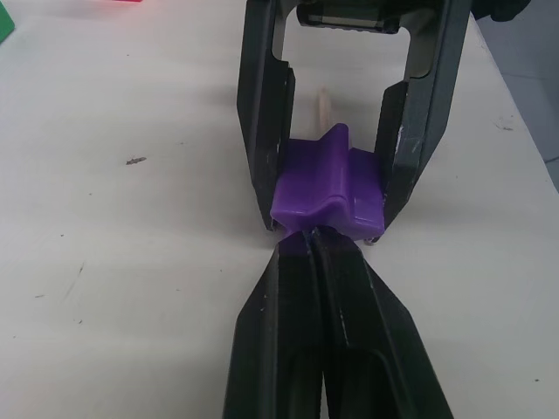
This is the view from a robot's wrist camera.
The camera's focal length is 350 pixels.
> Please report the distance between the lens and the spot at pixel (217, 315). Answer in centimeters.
approx. 9.7 centimetres
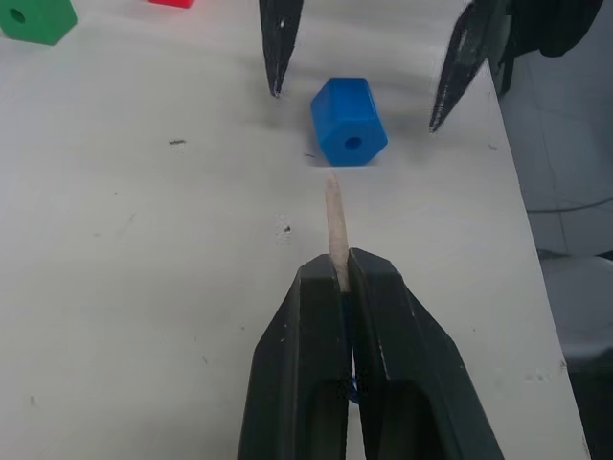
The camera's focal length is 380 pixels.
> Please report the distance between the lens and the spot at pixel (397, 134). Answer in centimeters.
approx. 18.9 centimetres
